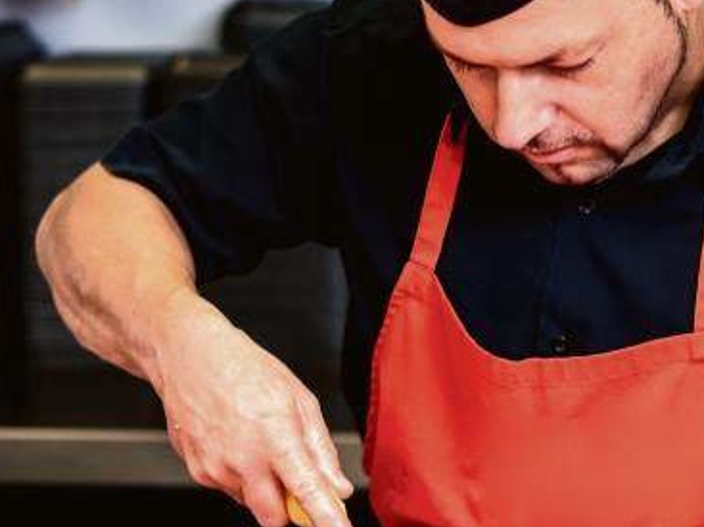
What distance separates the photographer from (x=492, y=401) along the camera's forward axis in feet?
7.06

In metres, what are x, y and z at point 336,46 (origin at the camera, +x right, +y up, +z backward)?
(-0.02, 0.25, -2.40)

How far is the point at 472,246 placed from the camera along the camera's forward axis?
223 cm

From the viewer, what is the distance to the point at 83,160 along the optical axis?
3663mm

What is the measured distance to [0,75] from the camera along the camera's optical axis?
3.76m

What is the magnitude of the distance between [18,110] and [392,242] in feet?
5.05

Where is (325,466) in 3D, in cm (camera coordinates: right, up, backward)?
(-2, -19, -188)

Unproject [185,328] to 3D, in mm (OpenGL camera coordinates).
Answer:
(-169, -66, -2062)

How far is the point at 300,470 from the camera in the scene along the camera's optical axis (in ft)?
6.14

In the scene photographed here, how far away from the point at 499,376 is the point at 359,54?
1.49 ft

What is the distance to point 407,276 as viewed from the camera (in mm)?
2252

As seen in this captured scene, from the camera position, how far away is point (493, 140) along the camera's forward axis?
207 cm

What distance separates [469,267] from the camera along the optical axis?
223cm

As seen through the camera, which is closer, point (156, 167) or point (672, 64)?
point (672, 64)

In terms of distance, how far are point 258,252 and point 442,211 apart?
1.14 feet

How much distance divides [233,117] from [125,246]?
0.24 metres

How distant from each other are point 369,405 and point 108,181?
16.3 inches

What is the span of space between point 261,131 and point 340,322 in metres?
1.20

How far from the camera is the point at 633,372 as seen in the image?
82.4 inches
